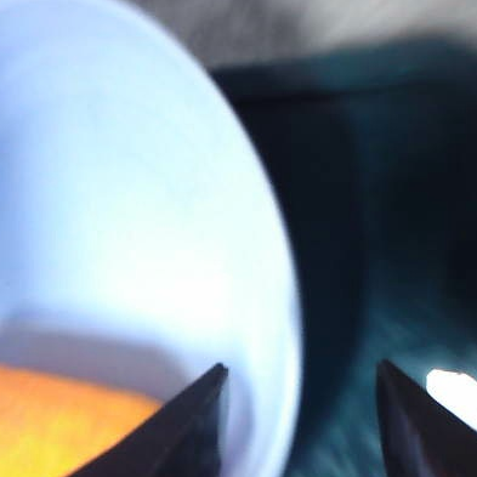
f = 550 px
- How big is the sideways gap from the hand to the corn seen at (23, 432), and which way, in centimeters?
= 9.1 left
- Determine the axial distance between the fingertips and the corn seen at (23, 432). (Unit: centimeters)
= 4.2
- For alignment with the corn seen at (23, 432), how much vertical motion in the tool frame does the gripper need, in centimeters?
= 4.9 down
